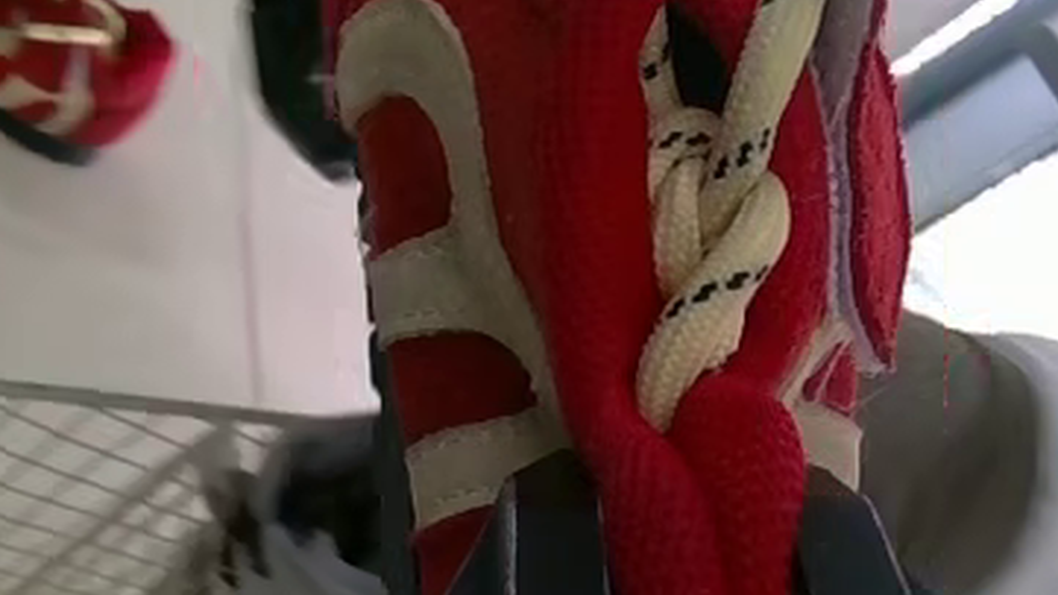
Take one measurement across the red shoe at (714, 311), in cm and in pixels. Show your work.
Actual span ≈ 4.3 cm
Opposite edges: (381, 335), (898, 298)
Span in the image = √((898 - 381)² + (335 - 298)²) = 518 px
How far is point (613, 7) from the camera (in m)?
0.082
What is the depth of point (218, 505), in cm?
25.1
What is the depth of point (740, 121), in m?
0.083
